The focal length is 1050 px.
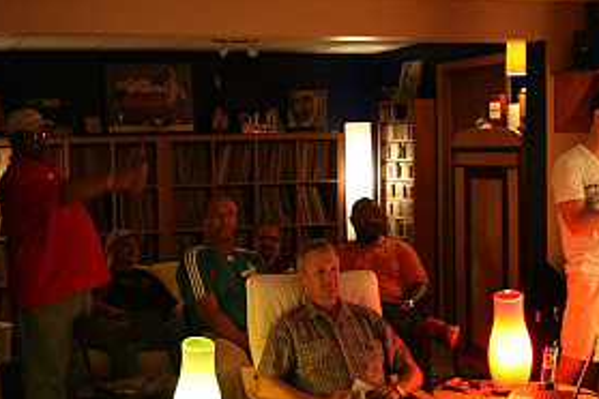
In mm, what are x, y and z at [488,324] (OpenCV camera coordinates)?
(1316, 877, 7300)

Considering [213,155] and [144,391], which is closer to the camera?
[144,391]

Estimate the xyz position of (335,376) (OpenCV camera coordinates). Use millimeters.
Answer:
(142, 690, 4058)

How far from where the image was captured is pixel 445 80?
810cm

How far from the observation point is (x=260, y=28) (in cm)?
556

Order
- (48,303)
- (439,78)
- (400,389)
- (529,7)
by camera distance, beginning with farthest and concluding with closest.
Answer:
(439,78) → (529,7) → (48,303) → (400,389)

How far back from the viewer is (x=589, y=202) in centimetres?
495

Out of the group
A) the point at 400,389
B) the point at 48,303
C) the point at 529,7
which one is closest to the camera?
the point at 400,389

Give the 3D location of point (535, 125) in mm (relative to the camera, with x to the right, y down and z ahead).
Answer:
(1411, -440, 6321)

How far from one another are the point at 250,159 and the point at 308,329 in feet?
15.6

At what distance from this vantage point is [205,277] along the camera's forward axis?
528 cm

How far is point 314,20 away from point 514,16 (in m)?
1.25

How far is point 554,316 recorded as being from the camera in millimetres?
6068

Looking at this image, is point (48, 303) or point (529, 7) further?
point (529, 7)

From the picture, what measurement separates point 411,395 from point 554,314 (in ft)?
7.08

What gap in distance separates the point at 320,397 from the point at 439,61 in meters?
4.65

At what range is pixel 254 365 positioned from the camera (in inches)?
183

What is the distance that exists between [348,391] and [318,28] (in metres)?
2.41

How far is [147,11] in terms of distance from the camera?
5.32 meters

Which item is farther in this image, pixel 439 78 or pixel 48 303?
pixel 439 78

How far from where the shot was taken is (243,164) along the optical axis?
876cm

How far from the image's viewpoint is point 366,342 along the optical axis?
416 cm

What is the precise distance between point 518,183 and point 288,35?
1.98 m
